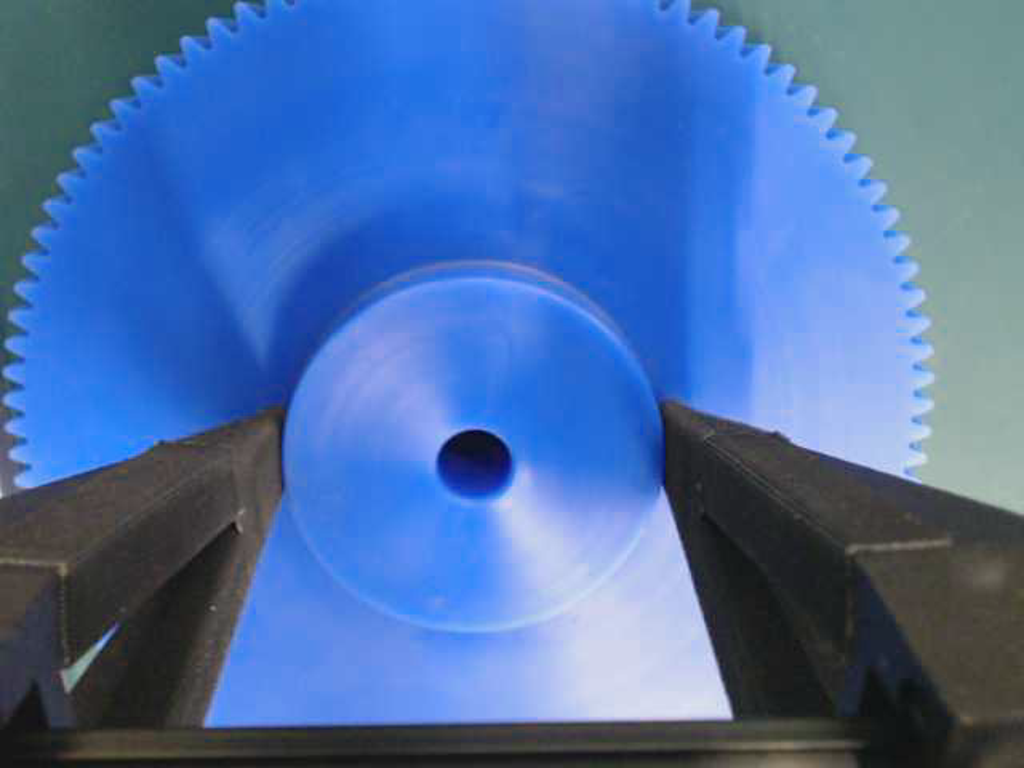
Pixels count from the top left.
Q: Edge to edge, how wide is the raised hub in centimeters?
A: 5.8
